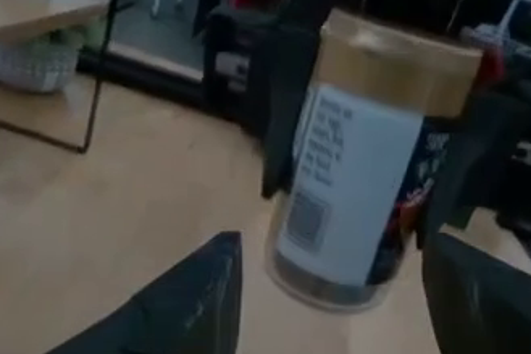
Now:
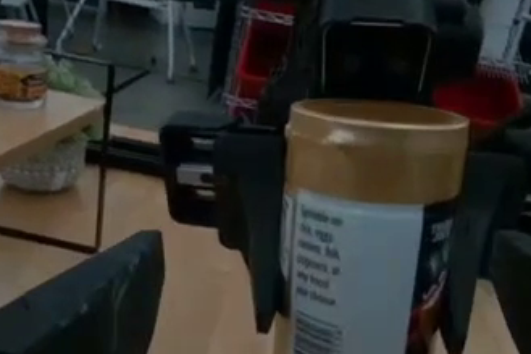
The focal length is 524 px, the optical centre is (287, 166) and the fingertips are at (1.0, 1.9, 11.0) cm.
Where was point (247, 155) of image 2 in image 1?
[283, 49]
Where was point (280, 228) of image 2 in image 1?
[299, 115]
